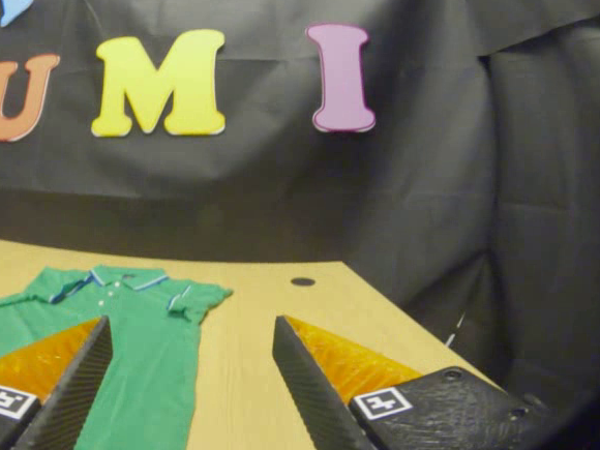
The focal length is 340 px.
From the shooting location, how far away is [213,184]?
0.72 meters

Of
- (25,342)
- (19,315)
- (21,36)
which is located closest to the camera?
(25,342)

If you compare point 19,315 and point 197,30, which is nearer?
point 19,315

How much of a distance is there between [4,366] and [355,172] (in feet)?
2.47

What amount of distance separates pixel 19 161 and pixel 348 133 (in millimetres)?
855

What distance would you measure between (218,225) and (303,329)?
2.141ft

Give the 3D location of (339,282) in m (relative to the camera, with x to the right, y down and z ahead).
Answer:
(0.090, 0.140, 0.702)

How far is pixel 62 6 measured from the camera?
0.58 metres

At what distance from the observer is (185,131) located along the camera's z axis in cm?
69.1

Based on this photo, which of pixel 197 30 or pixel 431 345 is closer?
pixel 431 345

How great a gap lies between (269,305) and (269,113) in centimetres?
46.2

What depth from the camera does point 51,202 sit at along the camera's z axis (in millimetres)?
659

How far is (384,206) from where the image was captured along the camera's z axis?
79.0cm

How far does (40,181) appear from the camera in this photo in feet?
2.10

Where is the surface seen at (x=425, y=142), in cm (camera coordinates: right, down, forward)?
(32.2, -21.0, 75.5)

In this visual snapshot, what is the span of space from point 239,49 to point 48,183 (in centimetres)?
62.8

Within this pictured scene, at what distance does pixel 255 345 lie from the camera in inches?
17.57

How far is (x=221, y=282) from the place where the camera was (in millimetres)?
661

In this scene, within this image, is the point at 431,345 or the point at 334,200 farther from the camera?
the point at 334,200

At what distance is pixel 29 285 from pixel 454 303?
1029mm

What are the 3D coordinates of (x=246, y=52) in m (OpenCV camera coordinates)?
(-0.104, -0.465, 0.685)

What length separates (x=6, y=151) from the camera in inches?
23.97

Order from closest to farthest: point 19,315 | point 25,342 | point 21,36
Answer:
point 25,342, point 19,315, point 21,36
